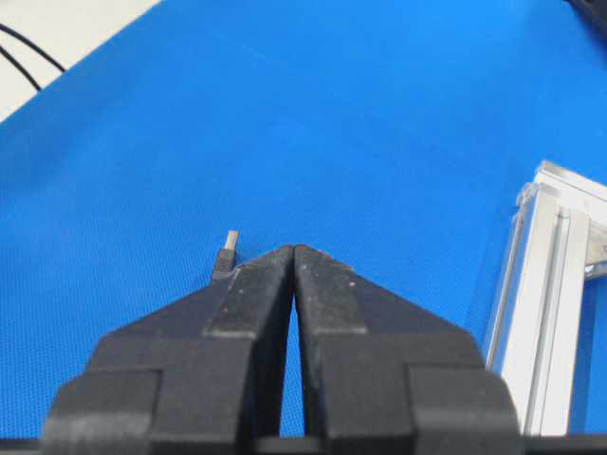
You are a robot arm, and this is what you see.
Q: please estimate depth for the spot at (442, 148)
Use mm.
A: 355 millimeters.
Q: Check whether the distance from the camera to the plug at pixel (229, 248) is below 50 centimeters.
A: Yes.
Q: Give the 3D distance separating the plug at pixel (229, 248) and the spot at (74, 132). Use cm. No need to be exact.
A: 10 centimeters.
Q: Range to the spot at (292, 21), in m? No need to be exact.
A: 0.41 meters.
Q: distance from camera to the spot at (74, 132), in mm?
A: 306 millimeters.
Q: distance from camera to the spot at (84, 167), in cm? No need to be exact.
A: 29 centimeters.
